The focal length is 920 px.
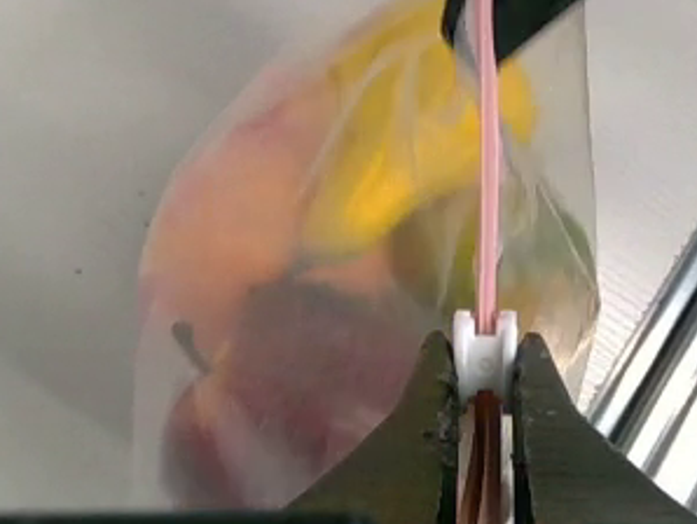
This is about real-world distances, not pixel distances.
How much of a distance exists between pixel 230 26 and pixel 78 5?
69mm

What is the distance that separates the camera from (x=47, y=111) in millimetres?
440

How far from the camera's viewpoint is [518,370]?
0.412ft

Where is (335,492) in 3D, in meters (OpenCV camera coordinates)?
(-0.001, 0.021, 0.087)

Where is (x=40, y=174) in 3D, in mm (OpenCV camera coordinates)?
(-135, -39, 433)

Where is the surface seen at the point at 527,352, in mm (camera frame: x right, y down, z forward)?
(27, 13, 135)

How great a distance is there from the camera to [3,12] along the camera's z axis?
447mm

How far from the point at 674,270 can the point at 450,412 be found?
15.10 inches

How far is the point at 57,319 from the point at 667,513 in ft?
1.237

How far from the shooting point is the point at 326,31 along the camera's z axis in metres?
0.462

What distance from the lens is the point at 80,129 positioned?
1.443 feet

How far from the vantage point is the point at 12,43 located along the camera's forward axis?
445 mm

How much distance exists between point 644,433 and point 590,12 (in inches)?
8.91

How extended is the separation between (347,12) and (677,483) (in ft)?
0.945

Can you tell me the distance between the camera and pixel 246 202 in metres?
0.276

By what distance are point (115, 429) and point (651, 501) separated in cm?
36.0

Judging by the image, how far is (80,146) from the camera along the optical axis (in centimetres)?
43.8

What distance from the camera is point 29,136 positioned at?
436 mm
